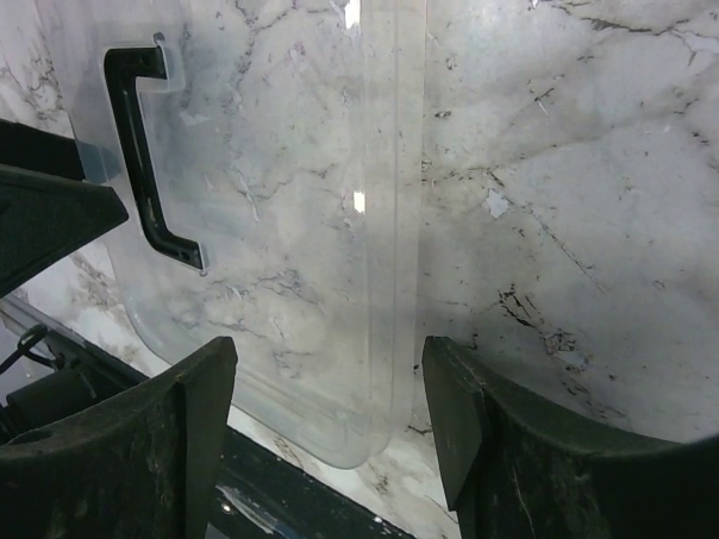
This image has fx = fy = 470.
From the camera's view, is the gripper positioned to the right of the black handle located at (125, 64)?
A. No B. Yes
B
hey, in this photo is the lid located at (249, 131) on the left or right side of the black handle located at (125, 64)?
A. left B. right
B
